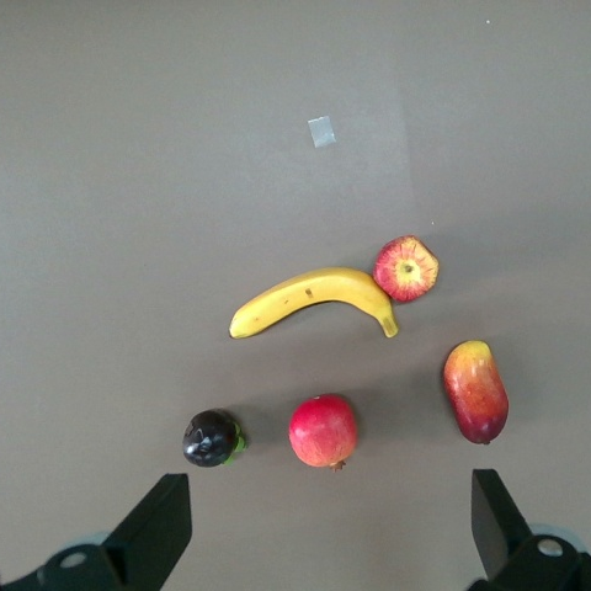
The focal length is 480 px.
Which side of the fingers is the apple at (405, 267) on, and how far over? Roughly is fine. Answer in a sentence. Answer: To line the gripper up with the apple at (405, 267), it needs to move 5 centimetres right.
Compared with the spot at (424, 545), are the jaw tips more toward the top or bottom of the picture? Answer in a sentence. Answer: The jaw tips are nearer the top of the picture than the spot at (424, 545).
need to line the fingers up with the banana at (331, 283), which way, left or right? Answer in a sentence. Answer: Aligning the TCP with the banana at (331, 283) requires a shift to the left.
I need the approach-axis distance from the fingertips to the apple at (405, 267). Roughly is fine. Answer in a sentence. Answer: Only counting the approach direction, the apple at (405, 267) is forward of the fingertip plane by 34 centimetres.
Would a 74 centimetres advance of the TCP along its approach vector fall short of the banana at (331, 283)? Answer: no
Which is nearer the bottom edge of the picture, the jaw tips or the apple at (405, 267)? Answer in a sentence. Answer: The jaw tips are nearer the bottom of the picture than the apple at (405, 267).
